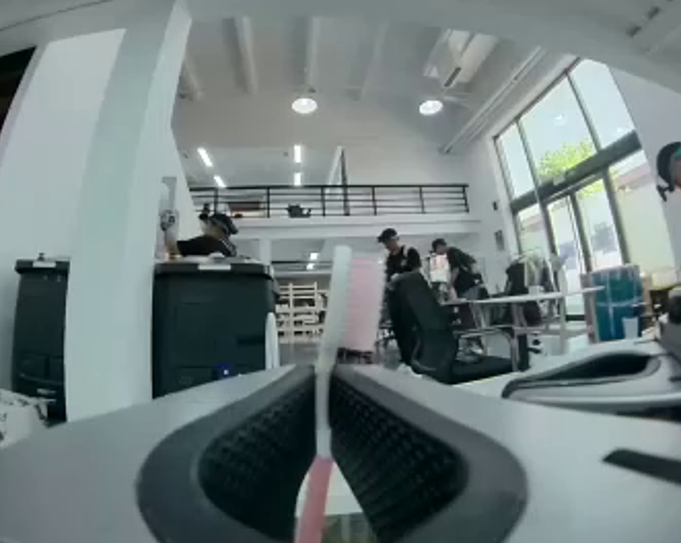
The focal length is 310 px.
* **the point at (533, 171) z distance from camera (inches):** 207.4
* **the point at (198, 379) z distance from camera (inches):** 45.8
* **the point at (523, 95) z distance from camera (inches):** 187.5
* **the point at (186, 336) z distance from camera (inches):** 45.9
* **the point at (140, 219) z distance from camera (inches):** 38.6
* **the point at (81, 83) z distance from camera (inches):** 51.8
